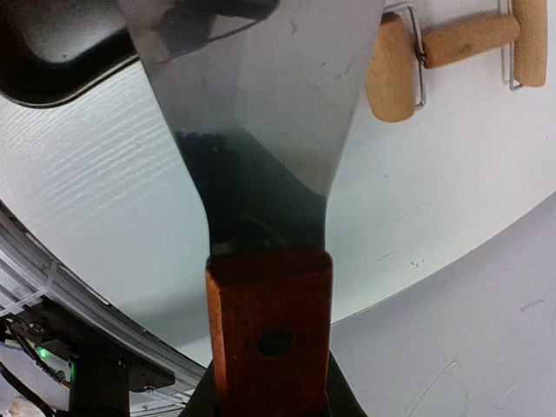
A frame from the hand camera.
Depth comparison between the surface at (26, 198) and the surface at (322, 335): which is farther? surface at (26, 198)
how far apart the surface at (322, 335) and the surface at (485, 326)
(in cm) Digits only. 37.8
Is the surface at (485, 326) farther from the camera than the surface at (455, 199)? yes
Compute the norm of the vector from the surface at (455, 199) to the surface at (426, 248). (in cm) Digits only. 6.7
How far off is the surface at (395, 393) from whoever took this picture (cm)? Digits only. 29.2
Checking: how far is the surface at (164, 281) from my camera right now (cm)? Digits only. 22.7
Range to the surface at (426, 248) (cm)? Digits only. 29.9
